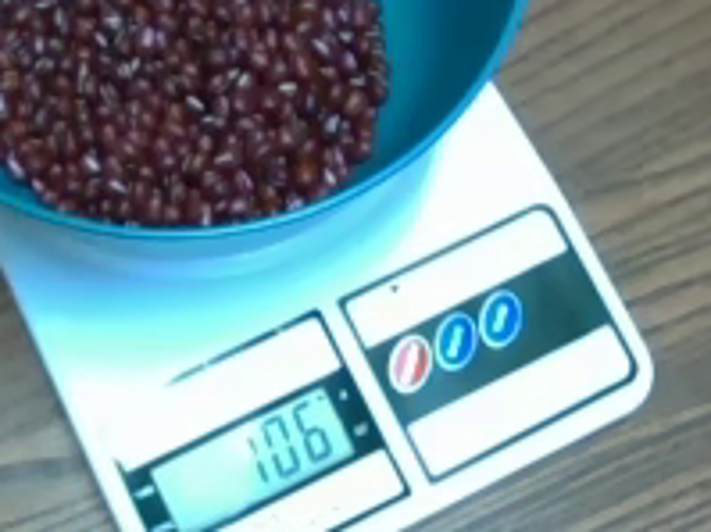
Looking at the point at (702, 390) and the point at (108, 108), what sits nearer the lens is the point at (108, 108).
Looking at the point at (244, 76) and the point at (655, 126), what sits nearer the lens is the point at (244, 76).
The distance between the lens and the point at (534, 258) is 33.8 cm.
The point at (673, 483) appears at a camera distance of 34.5 cm.
